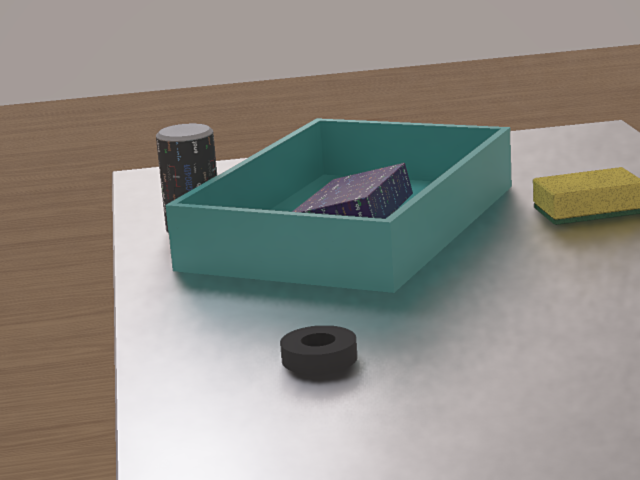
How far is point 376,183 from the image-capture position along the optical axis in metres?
1.617

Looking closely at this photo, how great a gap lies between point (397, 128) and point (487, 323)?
1.653 ft

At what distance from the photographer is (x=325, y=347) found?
1.327m

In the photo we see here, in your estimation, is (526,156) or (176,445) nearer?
(176,445)

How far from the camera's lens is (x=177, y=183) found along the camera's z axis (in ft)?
5.545

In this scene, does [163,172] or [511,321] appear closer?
[511,321]

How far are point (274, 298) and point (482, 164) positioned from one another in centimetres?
34.6

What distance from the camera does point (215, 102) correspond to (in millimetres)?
6028

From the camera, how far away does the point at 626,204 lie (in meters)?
1.680

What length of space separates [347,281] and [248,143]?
12.707 ft

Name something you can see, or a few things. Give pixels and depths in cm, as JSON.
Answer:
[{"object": "sponge", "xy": [587, 195], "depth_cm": 166.7}]

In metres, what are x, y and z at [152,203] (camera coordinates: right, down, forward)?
(-0.210, -0.046, 1.860)

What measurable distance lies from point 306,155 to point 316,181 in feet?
0.134

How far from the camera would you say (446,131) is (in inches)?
71.97

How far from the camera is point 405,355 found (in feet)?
4.415

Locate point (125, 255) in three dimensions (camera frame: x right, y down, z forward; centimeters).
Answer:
(-21.9, 1.7, 167.2)

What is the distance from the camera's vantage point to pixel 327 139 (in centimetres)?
190.2

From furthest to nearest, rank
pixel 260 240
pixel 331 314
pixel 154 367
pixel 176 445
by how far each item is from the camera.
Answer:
pixel 260 240 > pixel 331 314 > pixel 154 367 > pixel 176 445
